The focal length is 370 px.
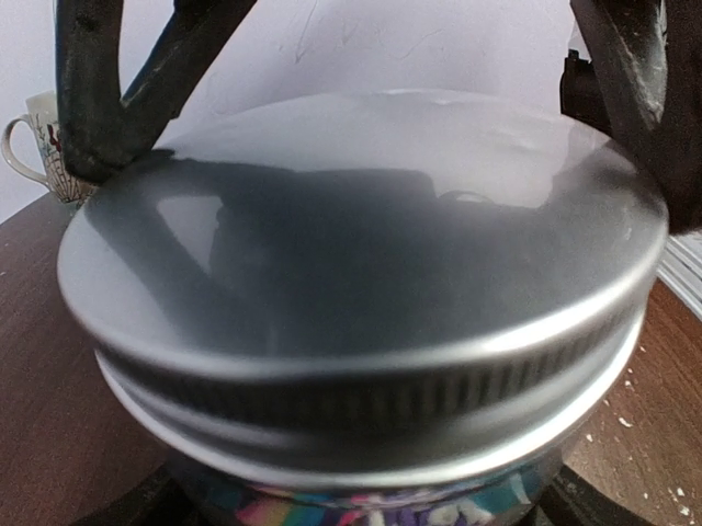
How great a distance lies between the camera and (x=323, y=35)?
18.53 inches

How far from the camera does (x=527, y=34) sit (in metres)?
0.456

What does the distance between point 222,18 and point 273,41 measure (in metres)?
0.499

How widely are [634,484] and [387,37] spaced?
575 millimetres

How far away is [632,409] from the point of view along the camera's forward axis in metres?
0.126

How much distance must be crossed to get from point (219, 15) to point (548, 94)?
600mm

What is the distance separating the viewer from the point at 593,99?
0.299 m

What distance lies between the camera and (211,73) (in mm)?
497

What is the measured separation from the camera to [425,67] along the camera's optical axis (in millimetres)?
496

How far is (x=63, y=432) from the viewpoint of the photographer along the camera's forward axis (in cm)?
11.3

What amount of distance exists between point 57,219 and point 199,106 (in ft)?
1.000

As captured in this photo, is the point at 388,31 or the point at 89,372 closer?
the point at 89,372

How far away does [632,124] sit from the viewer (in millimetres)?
51

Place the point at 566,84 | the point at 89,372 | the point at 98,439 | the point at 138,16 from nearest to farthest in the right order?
1. the point at 98,439
2. the point at 89,372
3. the point at 566,84
4. the point at 138,16

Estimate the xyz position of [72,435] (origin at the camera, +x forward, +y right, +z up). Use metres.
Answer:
(0.113, -0.121, -0.068)

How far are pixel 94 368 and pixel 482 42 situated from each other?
0.606 meters

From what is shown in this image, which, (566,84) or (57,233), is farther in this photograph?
(566,84)

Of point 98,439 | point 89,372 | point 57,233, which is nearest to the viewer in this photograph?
point 98,439

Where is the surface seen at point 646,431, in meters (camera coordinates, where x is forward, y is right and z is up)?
(0.115, 0.122, -0.067)

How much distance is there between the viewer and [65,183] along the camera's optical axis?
26.5 centimetres

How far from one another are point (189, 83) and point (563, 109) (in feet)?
1.302

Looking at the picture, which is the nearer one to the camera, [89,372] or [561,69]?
[89,372]

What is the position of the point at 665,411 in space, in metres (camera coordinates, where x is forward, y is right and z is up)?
(0.121, 0.139, -0.063)
